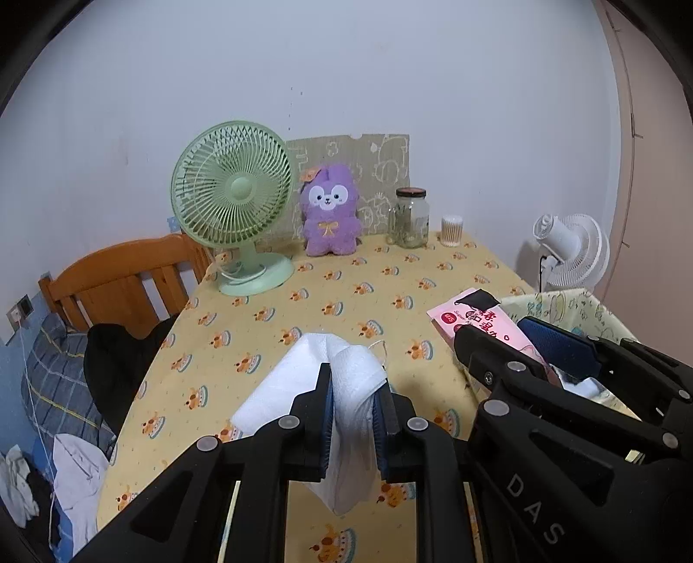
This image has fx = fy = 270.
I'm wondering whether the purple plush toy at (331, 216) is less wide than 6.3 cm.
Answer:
no
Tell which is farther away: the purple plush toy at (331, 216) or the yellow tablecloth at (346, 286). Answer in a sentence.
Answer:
Seen from the camera, of the purple plush toy at (331, 216) and the yellow tablecloth at (346, 286) the further one is the purple plush toy.
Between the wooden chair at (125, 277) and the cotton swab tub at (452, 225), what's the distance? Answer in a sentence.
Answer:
The wooden chair at (125, 277) and the cotton swab tub at (452, 225) sit about 99.1 cm from each other.
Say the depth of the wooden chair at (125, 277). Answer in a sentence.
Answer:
The range from the camera to the wooden chair at (125, 277) is 64.1 cm.
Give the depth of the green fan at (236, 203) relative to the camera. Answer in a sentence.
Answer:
Along the camera's viewing axis, the green fan at (236, 203) is 37.0 cm out.
